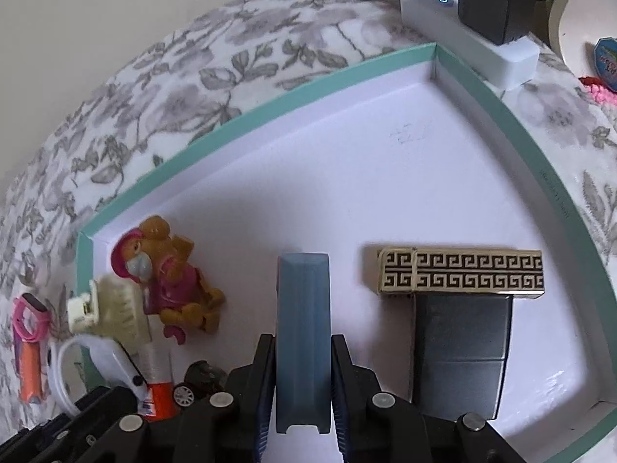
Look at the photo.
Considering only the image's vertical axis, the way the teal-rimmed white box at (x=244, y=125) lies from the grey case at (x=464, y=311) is up.
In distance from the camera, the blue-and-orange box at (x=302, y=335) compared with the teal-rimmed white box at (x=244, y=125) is closer.
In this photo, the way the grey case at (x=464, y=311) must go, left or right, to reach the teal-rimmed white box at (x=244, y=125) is left.
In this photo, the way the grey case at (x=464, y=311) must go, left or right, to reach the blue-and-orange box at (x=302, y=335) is left.
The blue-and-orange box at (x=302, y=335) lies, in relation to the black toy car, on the right side of it in the image.
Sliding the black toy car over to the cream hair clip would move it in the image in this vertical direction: up.
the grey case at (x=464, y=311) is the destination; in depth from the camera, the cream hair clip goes closer
